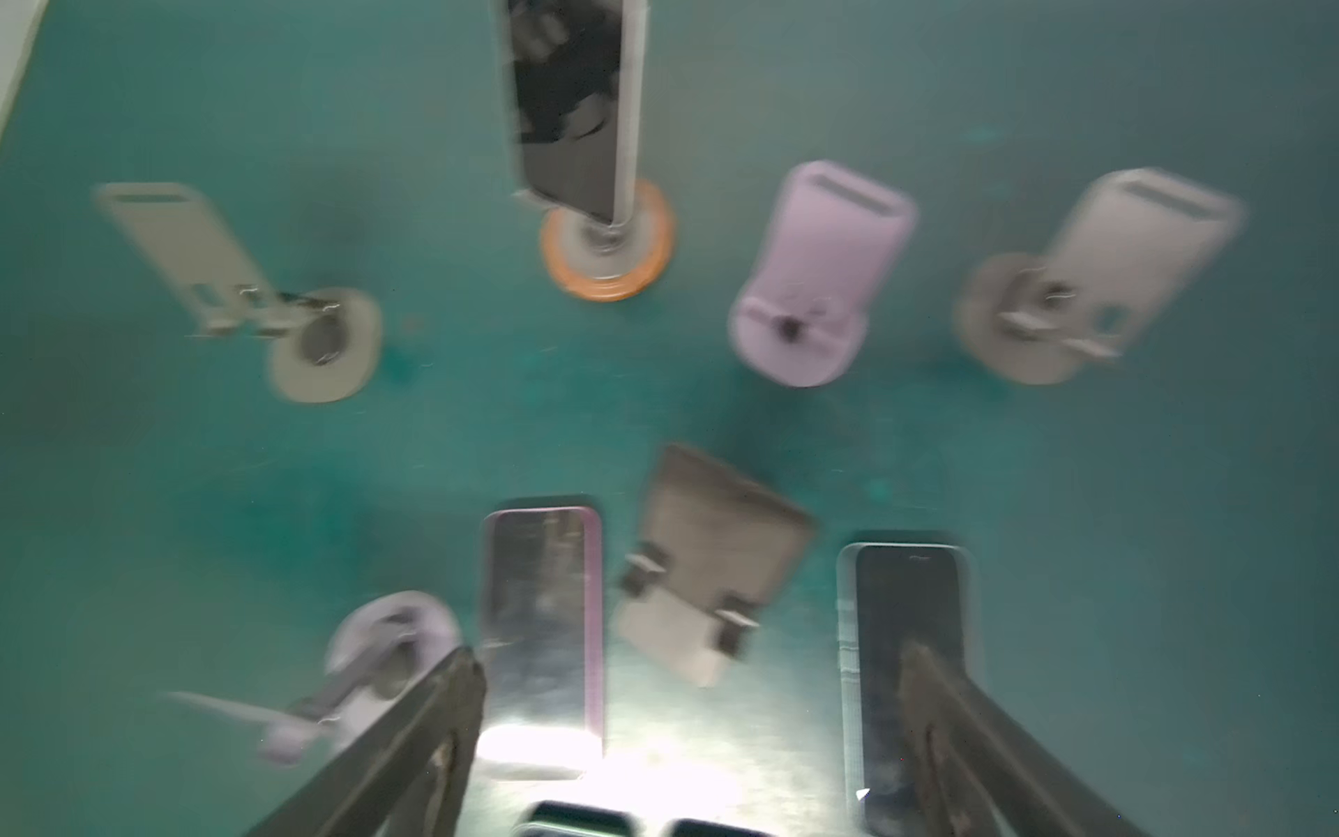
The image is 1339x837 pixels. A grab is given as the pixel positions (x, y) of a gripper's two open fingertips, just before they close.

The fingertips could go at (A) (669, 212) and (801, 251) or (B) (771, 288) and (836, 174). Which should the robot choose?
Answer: B

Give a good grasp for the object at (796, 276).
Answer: [[757, 236], [898, 278]]

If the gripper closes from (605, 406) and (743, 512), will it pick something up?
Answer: No

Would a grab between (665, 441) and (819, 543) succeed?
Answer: Yes

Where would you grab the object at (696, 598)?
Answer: [[644, 481], [802, 577]]

